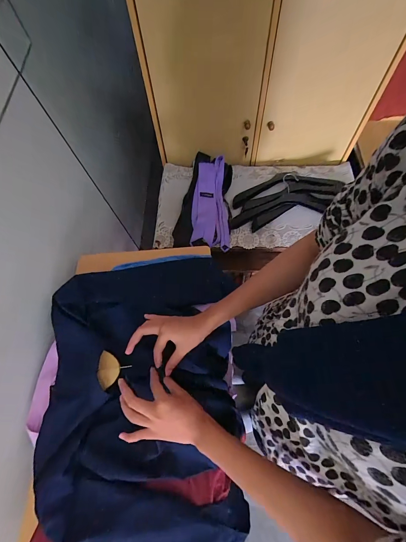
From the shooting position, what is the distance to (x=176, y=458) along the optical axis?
20.67 inches

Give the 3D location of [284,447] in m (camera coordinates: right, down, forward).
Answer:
(0.116, 0.253, 0.380)

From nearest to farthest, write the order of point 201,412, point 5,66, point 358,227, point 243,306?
point 358,227 → point 201,412 → point 243,306 → point 5,66

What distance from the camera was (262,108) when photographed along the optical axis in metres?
0.86

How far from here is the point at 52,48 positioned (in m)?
0.73

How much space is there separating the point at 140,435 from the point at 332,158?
112.6cm

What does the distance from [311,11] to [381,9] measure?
222mm

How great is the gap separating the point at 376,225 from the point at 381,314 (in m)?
0.07

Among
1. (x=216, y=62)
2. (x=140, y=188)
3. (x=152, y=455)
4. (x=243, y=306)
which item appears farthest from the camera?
(x=140, y=188)

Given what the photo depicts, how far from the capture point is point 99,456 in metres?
0.52

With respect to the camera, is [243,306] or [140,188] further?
[140,188]

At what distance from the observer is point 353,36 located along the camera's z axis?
763 mm

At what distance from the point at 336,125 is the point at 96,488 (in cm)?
126.8

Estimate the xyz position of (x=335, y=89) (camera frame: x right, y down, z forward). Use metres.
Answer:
(0.453, -0.620, 0.907)

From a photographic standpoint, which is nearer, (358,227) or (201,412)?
(358,227)

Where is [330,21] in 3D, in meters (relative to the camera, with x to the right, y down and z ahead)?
(0.338, -0.657, 0.700)

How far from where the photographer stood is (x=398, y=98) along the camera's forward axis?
110.2cm

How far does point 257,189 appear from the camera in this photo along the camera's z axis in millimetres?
970

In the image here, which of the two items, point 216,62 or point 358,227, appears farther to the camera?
point 216,62

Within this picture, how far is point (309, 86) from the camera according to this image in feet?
2.84

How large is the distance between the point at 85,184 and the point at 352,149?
41.19 inches

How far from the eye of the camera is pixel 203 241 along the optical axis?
2.852 ft

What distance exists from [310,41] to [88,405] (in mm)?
1092
